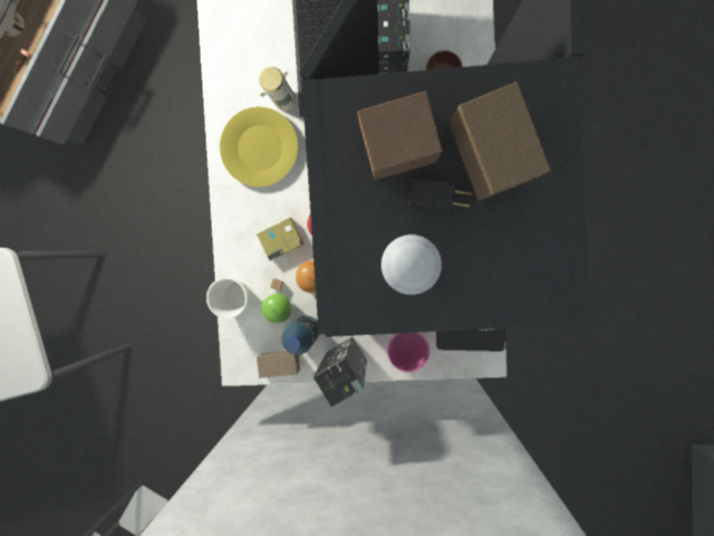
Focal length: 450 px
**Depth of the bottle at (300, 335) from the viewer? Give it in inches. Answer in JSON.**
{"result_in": 36.6}

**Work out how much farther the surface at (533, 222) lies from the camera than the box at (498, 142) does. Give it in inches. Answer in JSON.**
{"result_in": 2.5}

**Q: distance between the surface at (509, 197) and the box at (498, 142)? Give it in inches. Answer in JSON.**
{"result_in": 3.3}

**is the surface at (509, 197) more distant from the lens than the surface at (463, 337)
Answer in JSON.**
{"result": false}

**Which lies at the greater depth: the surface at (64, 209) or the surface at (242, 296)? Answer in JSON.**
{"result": "surface at (64, 209)"}

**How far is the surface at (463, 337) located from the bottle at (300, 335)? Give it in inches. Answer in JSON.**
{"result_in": 15.0}

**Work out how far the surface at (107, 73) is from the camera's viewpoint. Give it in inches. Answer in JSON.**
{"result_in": 65.7}

